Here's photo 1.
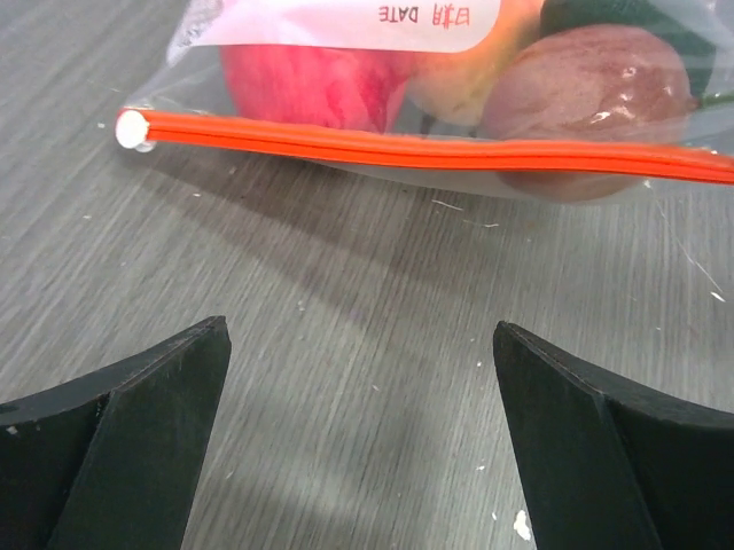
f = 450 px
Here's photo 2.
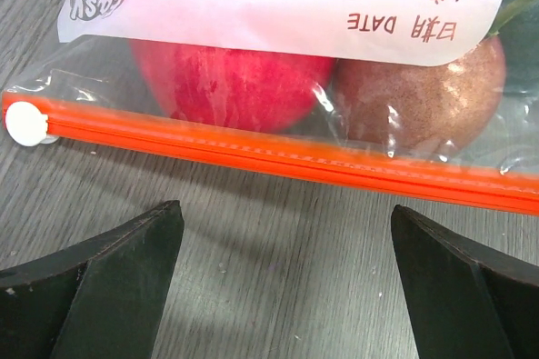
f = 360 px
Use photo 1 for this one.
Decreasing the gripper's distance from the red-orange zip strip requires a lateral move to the left.
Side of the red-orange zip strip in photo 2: right.
